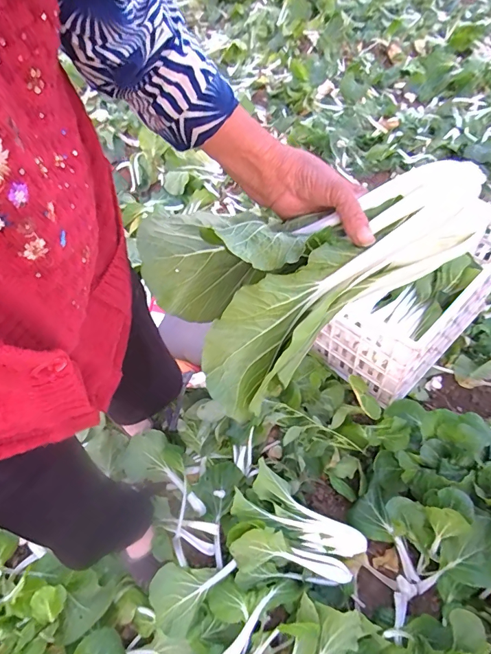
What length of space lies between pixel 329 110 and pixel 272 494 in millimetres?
1721

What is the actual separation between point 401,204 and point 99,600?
3.070 feet

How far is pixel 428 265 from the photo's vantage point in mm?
413

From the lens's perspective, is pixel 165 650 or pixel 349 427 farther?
pixel 349 427

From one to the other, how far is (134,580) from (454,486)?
27.78 inches

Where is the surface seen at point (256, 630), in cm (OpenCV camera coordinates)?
(2.1, 59.1, 78.2)

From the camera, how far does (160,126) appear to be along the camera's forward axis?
15.72 inches

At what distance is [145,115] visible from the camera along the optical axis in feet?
1.292

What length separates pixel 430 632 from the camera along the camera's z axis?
782mm

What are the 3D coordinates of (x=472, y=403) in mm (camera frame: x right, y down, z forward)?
(622, 213, 1153)

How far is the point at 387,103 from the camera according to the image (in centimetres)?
193.0

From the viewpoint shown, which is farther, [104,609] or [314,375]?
[314,375]

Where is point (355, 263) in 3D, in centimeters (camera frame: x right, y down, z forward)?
(9.8, -5.6, 37.9)

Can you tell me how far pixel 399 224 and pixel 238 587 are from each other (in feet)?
2.546

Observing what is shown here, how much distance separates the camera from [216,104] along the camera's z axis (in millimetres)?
377

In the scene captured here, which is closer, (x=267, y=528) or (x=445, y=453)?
(x=267, y=528)

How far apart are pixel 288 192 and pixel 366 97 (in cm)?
186.7

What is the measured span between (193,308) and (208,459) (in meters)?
0.701

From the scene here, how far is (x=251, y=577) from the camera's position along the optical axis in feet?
2.741

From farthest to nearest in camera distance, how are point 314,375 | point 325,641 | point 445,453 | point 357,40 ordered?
point 357,40 → point 314,375 → point 445,453 → point 325,641

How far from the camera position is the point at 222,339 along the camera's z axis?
376 mm

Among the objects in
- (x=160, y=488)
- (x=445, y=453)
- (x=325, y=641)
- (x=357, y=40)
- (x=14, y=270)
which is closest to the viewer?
(x=14, y=270)

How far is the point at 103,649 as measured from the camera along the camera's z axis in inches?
29.68
